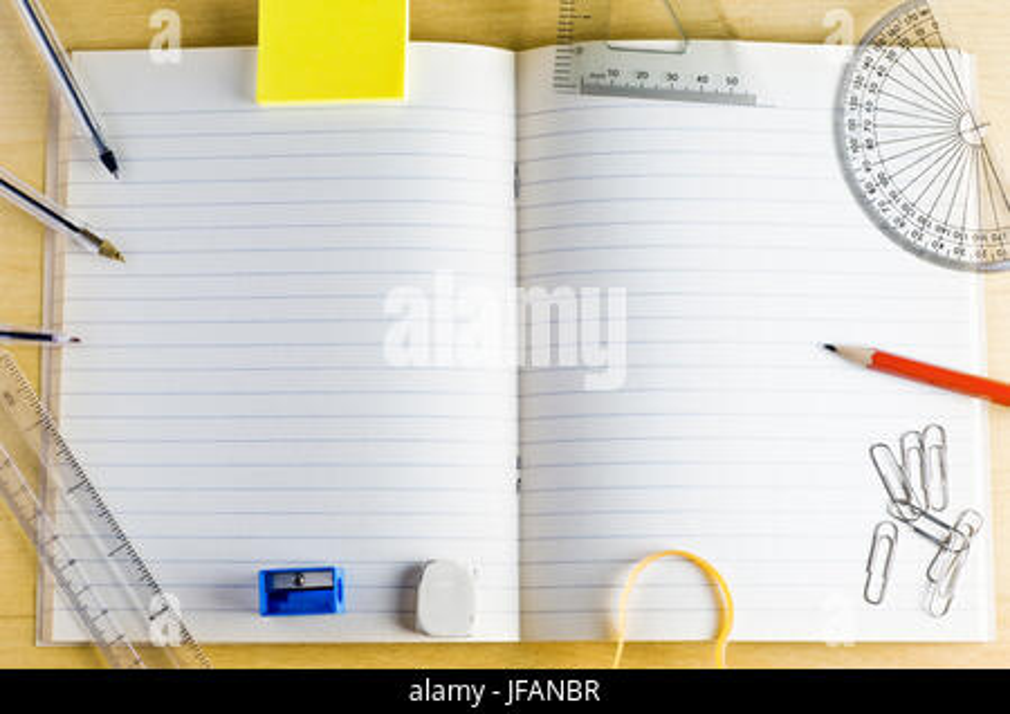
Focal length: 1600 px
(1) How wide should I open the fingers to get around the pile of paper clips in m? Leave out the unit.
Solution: 0.036
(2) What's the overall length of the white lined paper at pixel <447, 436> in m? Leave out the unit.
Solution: 0.312
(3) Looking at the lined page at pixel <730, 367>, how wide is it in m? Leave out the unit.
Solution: 0.156
